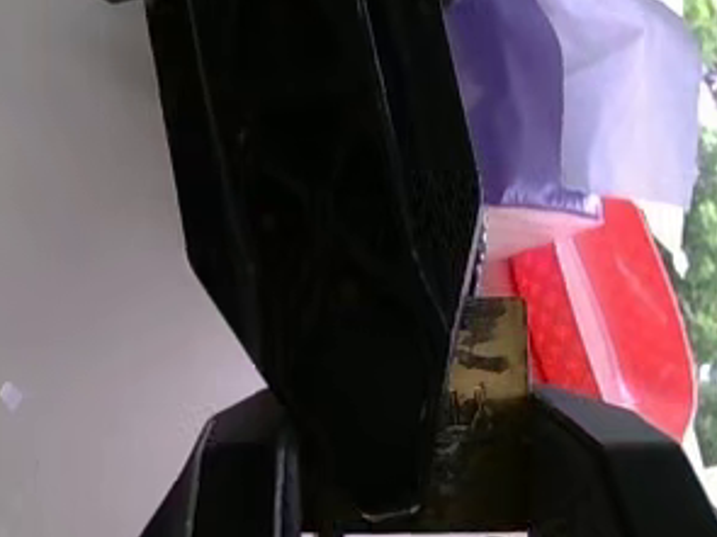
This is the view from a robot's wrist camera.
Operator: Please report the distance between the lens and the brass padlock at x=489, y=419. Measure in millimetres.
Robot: Somewhere near 93 mm.
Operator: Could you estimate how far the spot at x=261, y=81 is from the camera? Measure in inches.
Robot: About 3.7 in.
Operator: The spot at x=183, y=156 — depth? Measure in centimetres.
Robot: The camera is 9.5 cm from the spot at x=183, y=156.
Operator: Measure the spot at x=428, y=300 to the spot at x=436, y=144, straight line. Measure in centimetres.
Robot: Roughly 1.4 cm.
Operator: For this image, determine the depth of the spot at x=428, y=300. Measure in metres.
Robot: 0.091 m.
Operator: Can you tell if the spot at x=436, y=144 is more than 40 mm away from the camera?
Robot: Yes
